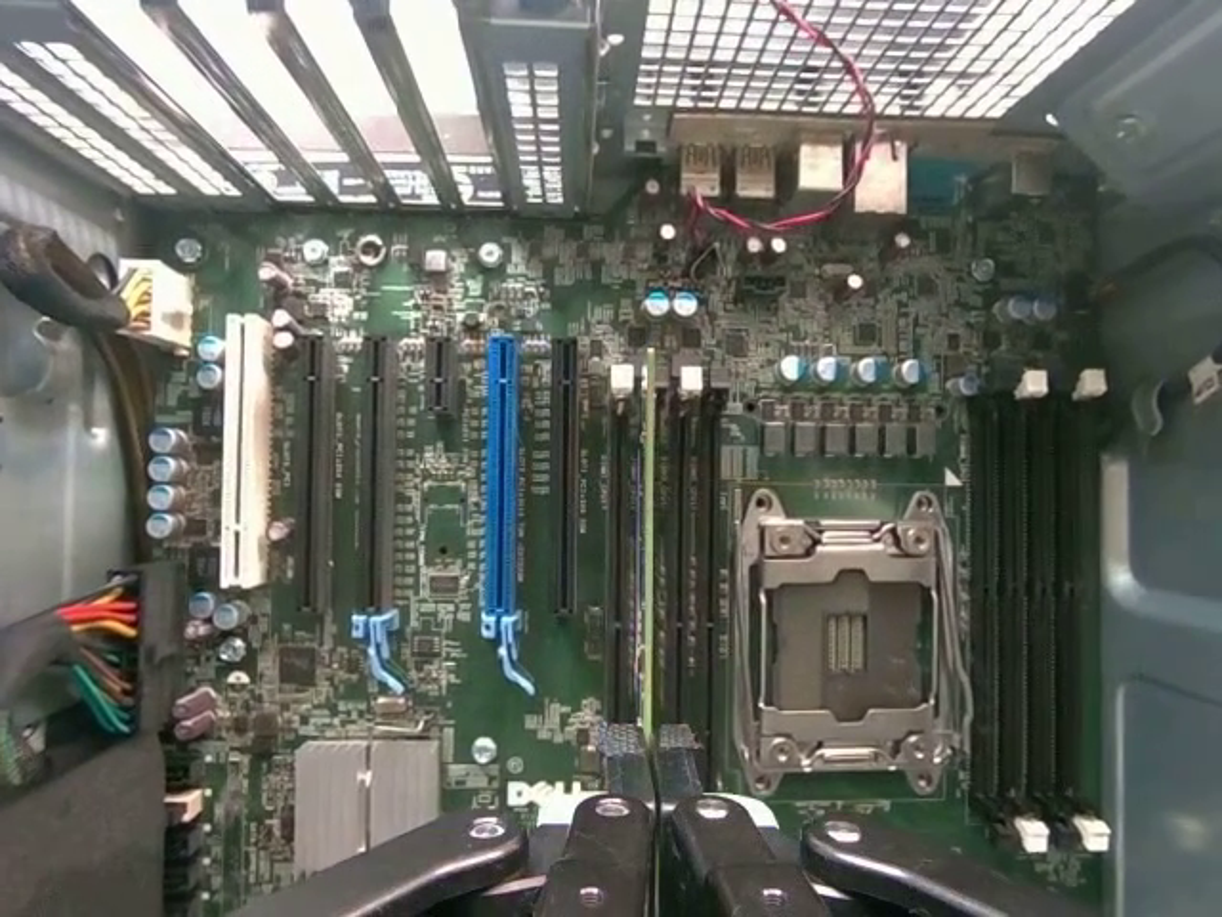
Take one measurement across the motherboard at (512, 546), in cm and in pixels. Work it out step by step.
Actual span ≈ 31.6 cm
Edges: (161, 553), (1091, 535)
Apparent span = √((1091 − 161)² + (553 − 535)²) = 930 px
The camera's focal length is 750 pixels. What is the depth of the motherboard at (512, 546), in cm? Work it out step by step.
Distance from the camera = focal length × actual span ÷ apparent span = 750 × 31.6 ÷ 930 = 25.5 cm
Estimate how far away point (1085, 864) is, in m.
0.258
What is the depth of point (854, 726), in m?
0.250
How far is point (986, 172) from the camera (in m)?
0.254
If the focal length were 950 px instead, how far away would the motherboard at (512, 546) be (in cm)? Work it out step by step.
Distance from the camera = focal length × actual span ÷ apparent span = 950 × 31.6 ÷ 930 = 32.3 cm
